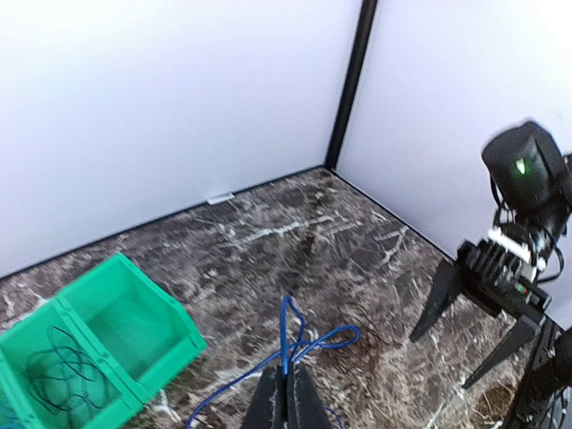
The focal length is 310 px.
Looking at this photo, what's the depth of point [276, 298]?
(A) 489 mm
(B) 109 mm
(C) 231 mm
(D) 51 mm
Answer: (A) 489 mm
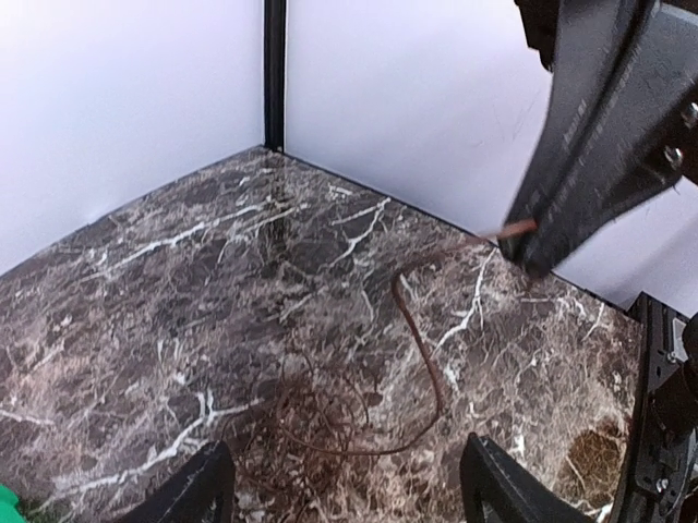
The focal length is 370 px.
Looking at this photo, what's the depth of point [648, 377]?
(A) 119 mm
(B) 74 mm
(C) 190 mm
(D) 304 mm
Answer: (D) 304 mm
